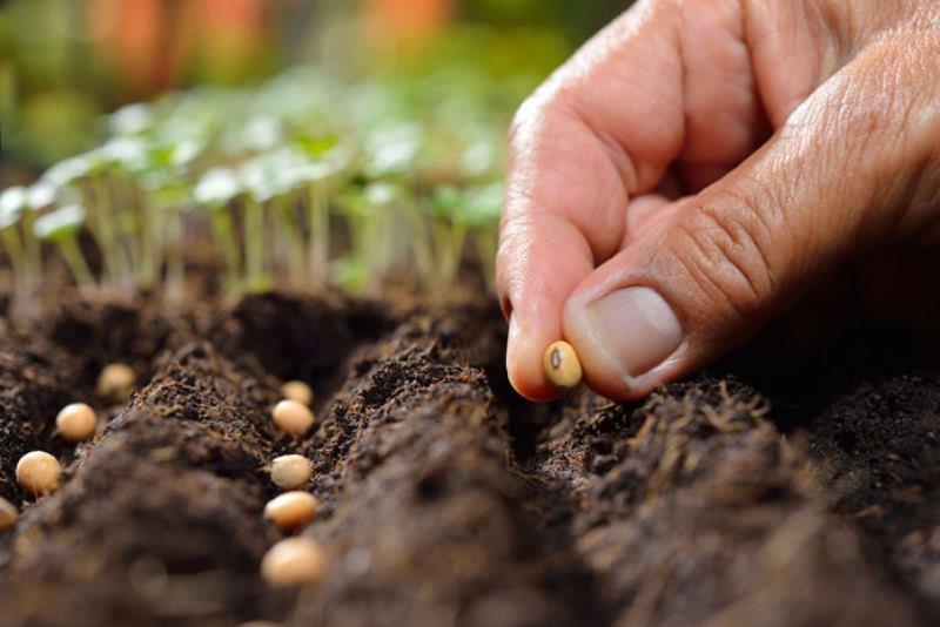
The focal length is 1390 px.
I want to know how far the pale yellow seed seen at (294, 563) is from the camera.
Its depth is about 0.183 m.
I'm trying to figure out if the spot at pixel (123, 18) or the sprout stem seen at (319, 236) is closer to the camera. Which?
the sprout stem seen at (319, 236)
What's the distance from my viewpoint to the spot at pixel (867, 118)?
It's about 0.214 m away.
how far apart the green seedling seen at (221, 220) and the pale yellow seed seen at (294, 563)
Somewhere around 0.147 m.
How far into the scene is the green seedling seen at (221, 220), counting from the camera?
Depth: 0.315 m.
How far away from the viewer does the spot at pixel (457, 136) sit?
Estimated at 0.417 m.
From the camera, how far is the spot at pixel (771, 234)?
The depth is 0.214 m.
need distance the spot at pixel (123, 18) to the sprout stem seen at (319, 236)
0.146 m or so.
